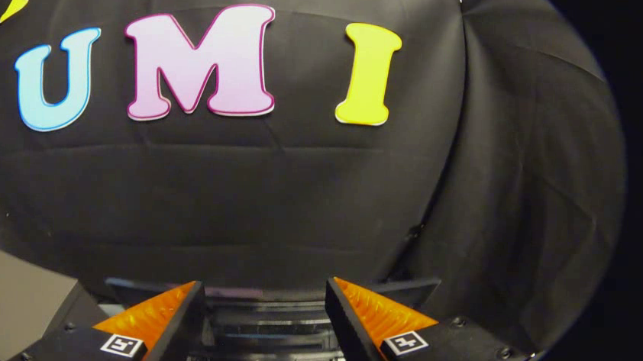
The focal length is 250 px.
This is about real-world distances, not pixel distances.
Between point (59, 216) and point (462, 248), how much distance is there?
1.393 meters

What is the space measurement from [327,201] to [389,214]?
24.2cm

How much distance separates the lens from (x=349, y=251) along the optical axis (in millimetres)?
845

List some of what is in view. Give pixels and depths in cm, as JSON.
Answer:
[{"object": "black cloth wall", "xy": [231, 206], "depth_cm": 64.5}]

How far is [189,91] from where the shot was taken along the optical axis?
1.597ft

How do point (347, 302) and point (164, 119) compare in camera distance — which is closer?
point (347, 302)

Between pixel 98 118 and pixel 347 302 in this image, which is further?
pixel 98 118

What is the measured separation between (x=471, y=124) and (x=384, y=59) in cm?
37.8

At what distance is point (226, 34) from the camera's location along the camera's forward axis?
450mm

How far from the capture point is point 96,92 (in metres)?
0.394

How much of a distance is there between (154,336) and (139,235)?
0.725 m

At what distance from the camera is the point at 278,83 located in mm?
542

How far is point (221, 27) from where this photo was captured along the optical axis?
43.8 centimetres

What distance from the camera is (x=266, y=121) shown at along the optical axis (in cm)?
57.5

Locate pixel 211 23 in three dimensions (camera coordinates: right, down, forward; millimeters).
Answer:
(-223, -423, 425)

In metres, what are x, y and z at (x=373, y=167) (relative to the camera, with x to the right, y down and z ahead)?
(0.151, -0.043, 0.719)

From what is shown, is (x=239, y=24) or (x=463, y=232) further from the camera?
(x=463, y=232)

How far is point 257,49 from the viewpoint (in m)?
0.491
